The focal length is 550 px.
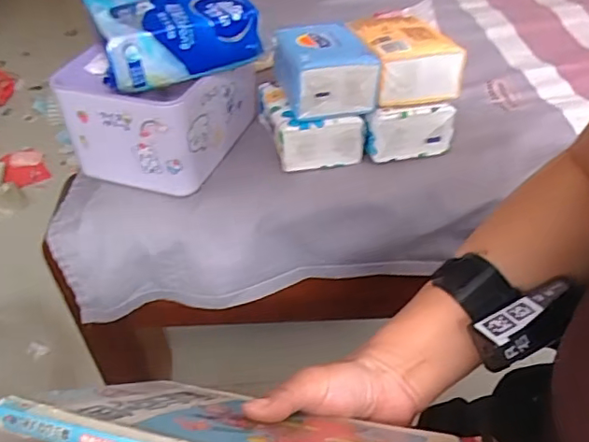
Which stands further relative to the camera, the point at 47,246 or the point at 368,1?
the point at 368,1

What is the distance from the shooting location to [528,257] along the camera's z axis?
380mm

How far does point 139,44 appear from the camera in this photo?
20.95 inches

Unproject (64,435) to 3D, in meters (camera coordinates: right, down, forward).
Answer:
(-0.108, 0.101, 0.244)

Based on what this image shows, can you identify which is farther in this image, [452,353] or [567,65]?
[567,65]

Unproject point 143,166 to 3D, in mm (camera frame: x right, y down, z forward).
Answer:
(-168, -59, 606)

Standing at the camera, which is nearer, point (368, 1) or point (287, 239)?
point (287, 239)

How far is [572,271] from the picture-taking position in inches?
14.70

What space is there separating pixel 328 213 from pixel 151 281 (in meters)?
0.23

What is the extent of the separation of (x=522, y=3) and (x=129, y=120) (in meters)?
0.77

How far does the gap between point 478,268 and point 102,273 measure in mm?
446

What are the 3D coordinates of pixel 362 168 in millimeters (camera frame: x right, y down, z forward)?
(78, -59, 640)

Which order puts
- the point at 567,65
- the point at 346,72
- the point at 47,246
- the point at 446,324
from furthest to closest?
the point at 567,65, the point at 47,246, the point at 346,72, the point at 446,324

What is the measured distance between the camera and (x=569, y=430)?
0.781ft

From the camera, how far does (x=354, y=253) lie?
0.66 metres

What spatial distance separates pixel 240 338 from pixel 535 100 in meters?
0.64

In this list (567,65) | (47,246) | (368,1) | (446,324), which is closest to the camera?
(446,324)

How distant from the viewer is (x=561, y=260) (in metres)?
0.37

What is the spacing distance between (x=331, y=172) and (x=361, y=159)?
0.129 feet

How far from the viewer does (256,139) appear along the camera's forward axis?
0.71 metres

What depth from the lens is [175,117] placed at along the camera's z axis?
562 millimetres

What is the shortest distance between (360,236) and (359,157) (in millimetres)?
92

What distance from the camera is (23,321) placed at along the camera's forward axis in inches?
41.49
